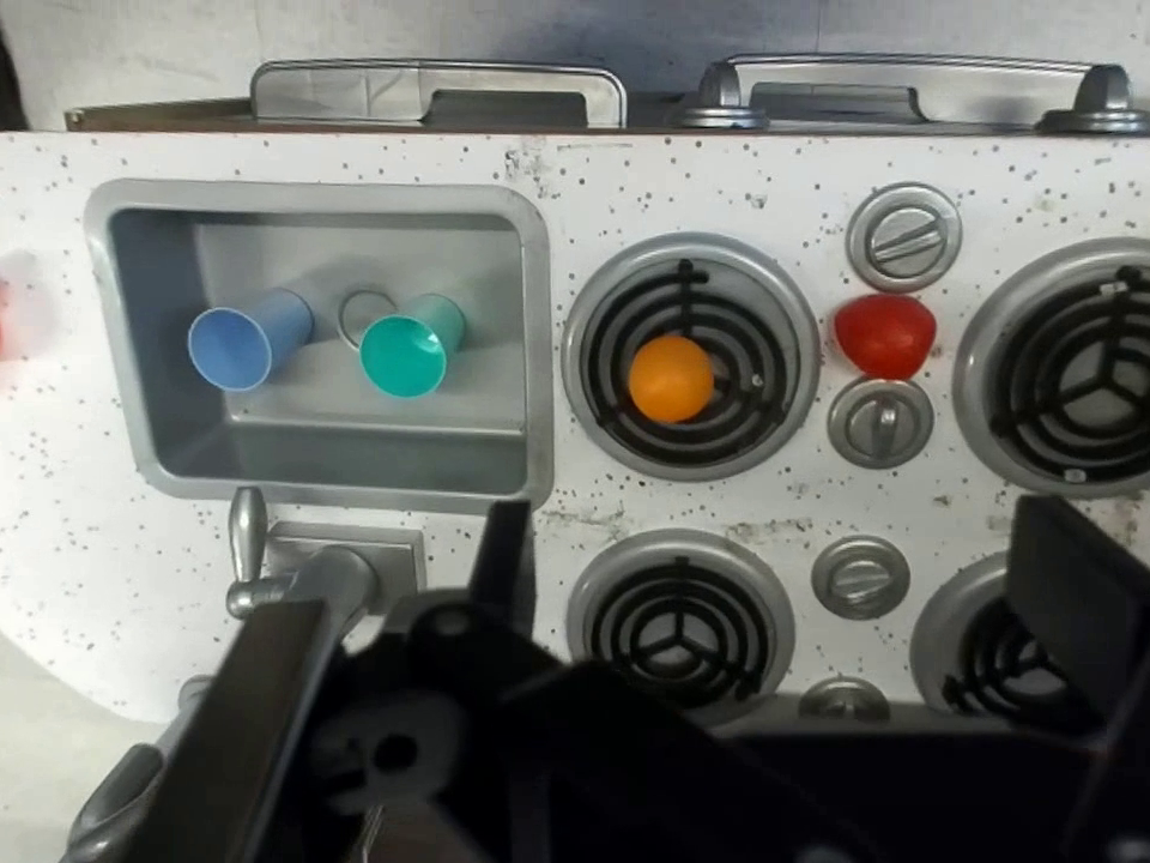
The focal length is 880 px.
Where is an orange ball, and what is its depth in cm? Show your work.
Pixel: (672, 379)
Edges: (639, 348), (701, 410)
Size in pixels = √((701 - 639)² + (410 - 348)²) = 88 px
Physical size ≈ 4.4 cm
Depth = focal length · physical size / size in pixels = 880 · 4.4 / 88 = 44.0 cm
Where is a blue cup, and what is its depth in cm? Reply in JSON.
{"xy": [248, 341], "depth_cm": 50.5}
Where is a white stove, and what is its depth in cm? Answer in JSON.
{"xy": [749, 502], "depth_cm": 50.1}
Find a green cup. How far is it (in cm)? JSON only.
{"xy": [413, 348], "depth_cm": 49.6}
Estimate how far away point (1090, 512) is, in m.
0.472
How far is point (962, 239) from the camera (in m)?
0.430
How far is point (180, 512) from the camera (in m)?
0.547
